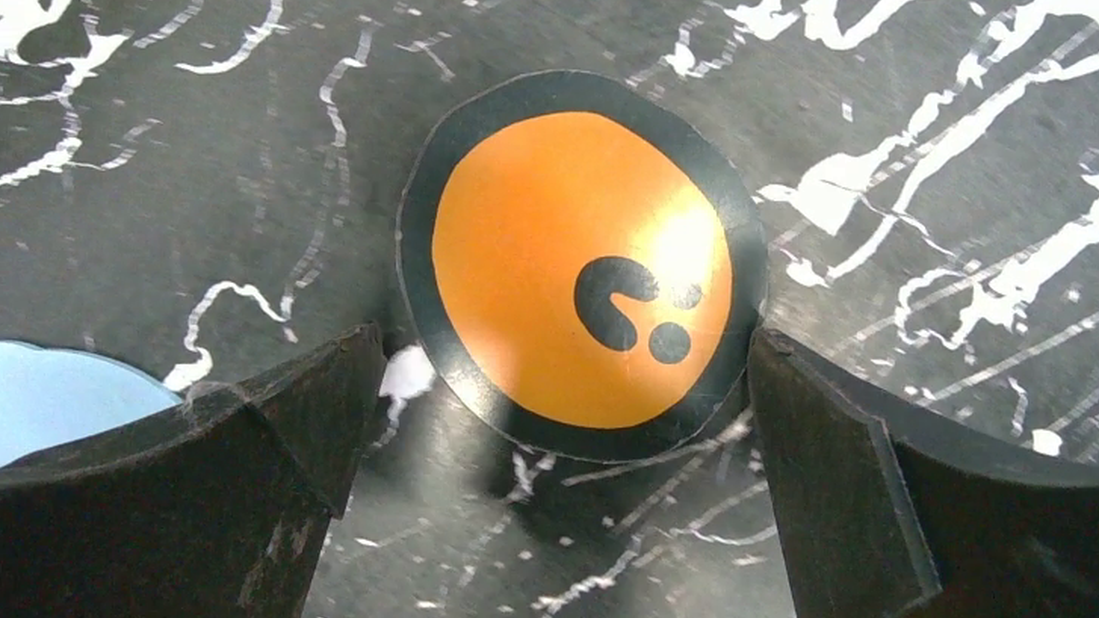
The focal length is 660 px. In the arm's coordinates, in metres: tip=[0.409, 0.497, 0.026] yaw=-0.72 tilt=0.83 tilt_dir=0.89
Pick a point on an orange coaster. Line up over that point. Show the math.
Orange coaster: at (581, 242)
Where the gripper would land: (559, 342)
Error right in the picture ≈ 0.005 m
Error up in the picture ≈ 0.023 m
Picture right, in the arm's axes = (cos(yaw), sin(yaw)) = (cos(-0.72), sin(-0.72)) = (0.752, -0.659)
Picture up, in the arm's axes = (-sin(yaw), cos(yaw)) = (0.659, 0.752)
Move = error right * picture right + error up * picture up = 0.005 * (0.752, -0.659) + 0.023 * (0.659, 0.752) = (0.019, 0.014) m
Goal = tip + move = (0.409, 0.497) + (0.019, 0.014) = (0.428, 0.511) m
Length of the move = sqrt(0.019^2 + 0.014^2) = 0.024 m
Lined up before moving (within 0.02 m)? 0.024 >= 0.02, so no
